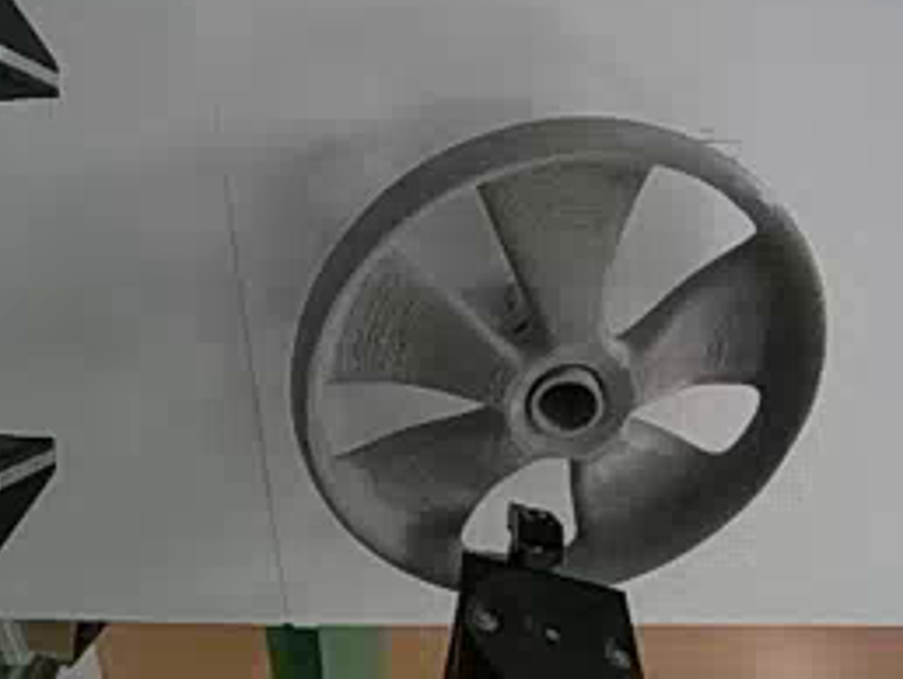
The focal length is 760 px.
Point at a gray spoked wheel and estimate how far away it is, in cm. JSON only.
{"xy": [565, 232], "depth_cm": 36.4}
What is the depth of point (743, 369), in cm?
42.4
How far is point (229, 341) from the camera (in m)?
0.53
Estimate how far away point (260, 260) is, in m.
0.50
